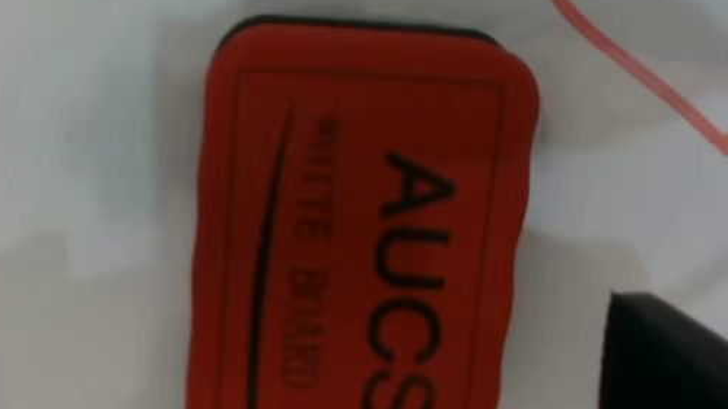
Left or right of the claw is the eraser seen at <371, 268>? right
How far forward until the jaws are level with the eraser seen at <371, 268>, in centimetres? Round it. ~4 cm
